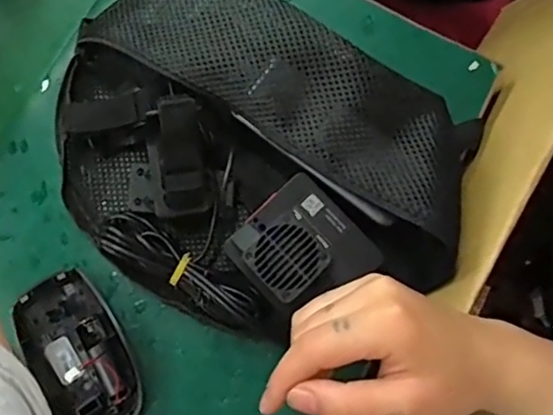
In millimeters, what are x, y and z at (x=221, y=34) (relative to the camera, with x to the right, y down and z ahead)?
(-36, -112, 372)

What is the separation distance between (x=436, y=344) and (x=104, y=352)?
207 mm

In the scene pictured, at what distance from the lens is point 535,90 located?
17.17 inches

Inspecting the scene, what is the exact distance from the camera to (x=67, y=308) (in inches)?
15.58

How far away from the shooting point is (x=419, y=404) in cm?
28.8

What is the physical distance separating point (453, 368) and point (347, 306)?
0.058 metres

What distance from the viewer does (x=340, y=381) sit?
29.3 cm

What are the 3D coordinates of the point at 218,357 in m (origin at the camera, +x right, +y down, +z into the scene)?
(-0.039, 0.098, 0.400)

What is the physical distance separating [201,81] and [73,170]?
0.115m

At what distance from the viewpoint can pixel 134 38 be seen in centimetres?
37.5

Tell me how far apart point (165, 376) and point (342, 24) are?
0.285m

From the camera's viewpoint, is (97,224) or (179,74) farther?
(97,224)

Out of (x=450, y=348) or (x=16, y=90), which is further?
(x=16, y=90)

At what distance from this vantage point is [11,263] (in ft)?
1.307

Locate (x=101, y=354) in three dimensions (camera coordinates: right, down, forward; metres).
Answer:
(-0.110, 0.091, 0.379)

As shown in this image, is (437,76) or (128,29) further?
(437,76)

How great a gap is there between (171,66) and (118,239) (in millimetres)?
116

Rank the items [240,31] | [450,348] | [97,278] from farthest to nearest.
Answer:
[97,278]
[240,31]
[450,348]

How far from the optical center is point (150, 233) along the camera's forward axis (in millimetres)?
386

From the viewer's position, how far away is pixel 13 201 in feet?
1.347

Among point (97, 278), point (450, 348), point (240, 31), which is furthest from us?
point (97, 278)

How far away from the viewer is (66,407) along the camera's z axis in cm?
38.2
